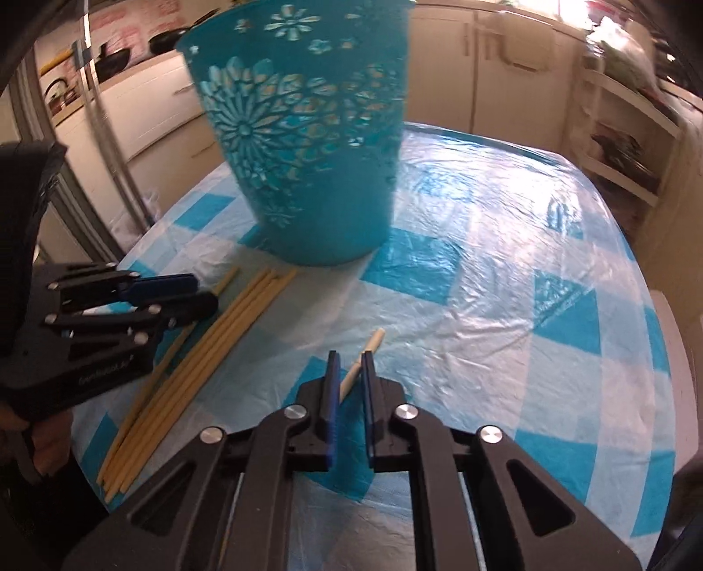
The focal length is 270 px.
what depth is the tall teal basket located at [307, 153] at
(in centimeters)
around 10.9 centimeters
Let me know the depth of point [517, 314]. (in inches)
around 5.4 inches
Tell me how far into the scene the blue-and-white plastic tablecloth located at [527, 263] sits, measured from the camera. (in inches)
around 6.3 inches
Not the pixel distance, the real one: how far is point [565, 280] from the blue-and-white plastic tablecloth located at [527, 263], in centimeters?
around 3.3 centimeters
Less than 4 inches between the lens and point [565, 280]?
no
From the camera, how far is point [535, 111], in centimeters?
around 62.4 centimeters
